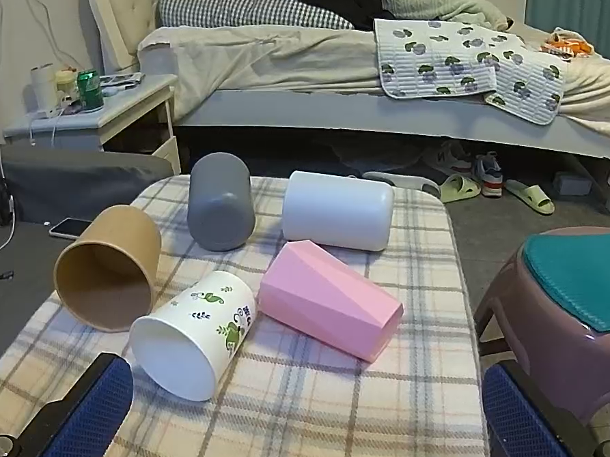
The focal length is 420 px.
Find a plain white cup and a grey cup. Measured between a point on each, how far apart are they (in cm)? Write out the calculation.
Plain white cup: pixel (337, 210), depth ≈ 39.9 cm
Grey cup: pixel (218, 202), depth ≈ 40.0 cm
Difference in the image plane ≈ 11.4 cm
Depth difference = 40.0 - 39.9 = 0.1 cm
Distance = √(difference in the image plane² + depth difference²) = √(11.4² + 0.1²) = 11.4 cm
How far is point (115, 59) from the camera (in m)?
1.382
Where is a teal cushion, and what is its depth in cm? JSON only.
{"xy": [603, 312], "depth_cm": 39.8}
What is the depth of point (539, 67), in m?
1.210
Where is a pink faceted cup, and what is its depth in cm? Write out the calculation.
Position in the image: (329, 301)
Edge pixels: (311, 337), (348, 267)
Size in the image = √((348 - 311)² + (337 - 267)²) = 79 px
Actual size ≈ 5.9 cm
Depth = focal length · actual size / size in the image = 420 · 5.9 / 79 = 31.4 cm
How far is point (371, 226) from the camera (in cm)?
39.7
